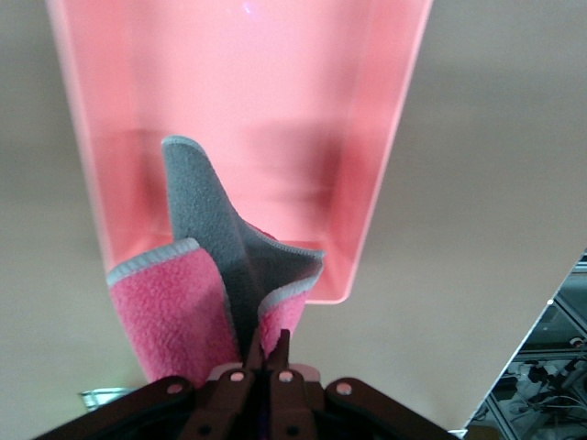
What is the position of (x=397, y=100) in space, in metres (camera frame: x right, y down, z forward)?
(0.080, -0.095, 0.277)

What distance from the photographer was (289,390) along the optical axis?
110 millimetres

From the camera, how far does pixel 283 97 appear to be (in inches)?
14.30

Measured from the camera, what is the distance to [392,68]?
0.288 meters

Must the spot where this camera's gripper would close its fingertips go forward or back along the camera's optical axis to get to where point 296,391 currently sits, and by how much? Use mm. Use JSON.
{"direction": "back", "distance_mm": 53}

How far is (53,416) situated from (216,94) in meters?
0.645

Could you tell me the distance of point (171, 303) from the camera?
163mm

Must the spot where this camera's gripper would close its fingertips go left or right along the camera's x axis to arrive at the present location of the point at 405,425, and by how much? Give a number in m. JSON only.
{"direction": "right", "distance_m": 0.040}

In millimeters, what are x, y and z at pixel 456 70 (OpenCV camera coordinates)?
(166, -157, 364)

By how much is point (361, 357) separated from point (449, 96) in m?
0.441

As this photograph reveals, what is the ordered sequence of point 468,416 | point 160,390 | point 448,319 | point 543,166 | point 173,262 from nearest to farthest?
point 160,390 < point 173,262 < point 543,166 < point 448,319 < point 468,416

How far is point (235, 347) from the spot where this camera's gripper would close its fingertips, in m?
0.020

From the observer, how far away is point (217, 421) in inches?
3.52

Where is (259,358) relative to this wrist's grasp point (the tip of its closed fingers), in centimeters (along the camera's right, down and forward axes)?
(-0.3, -0.8, -3.2)

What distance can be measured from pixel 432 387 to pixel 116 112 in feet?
2.326

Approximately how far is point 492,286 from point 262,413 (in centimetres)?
53.1

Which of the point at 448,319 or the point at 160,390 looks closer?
the point at 160,390

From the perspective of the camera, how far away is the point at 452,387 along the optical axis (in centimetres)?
69.9

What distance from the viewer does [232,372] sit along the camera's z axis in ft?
0.393

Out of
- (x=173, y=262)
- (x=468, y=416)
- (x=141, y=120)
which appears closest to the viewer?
(x=173, y=262)

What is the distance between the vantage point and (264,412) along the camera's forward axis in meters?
0.123

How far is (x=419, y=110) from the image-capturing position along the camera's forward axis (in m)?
0.384

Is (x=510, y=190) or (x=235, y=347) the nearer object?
(x=235, y=347)

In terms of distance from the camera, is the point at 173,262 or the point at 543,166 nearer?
the point at 173,262

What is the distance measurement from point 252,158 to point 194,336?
0.264m

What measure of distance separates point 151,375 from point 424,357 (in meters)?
0.586

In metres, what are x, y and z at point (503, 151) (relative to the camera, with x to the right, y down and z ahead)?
(0.248, -0.084, 0.421)
